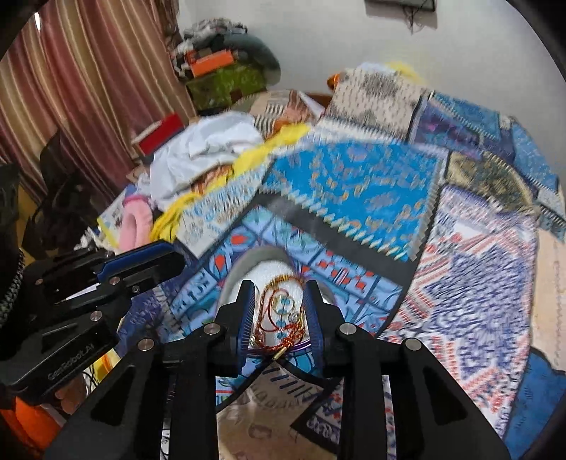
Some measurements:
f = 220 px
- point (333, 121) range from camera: 48 cm.
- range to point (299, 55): 113 cm.
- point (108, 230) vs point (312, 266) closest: Point (312, 266).
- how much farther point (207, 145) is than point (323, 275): 44 cm.
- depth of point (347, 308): 18 cm.
